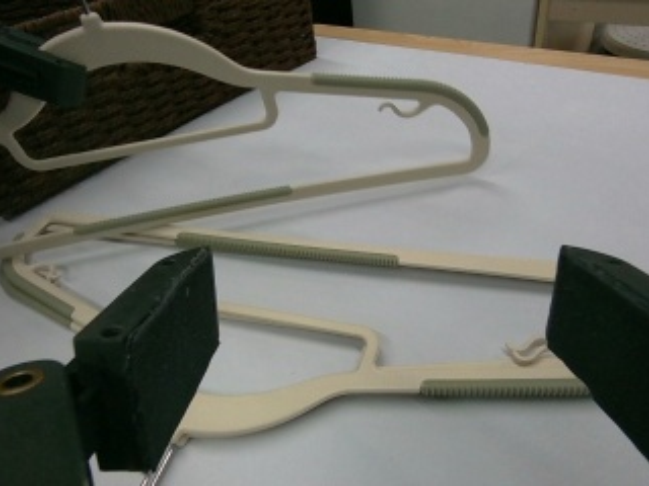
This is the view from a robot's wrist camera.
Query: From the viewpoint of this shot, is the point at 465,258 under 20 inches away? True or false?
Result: True.
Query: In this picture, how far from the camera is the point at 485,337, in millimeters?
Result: 208 millimeters or so.
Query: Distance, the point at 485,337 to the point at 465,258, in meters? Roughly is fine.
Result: It's about 0.05 meters.
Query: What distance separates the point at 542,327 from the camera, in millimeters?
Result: I'd estimate 207 millimeters.
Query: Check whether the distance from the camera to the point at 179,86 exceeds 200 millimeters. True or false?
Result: True.
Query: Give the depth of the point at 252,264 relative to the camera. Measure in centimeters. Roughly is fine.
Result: It's roughly 28 centimeters from the lens.
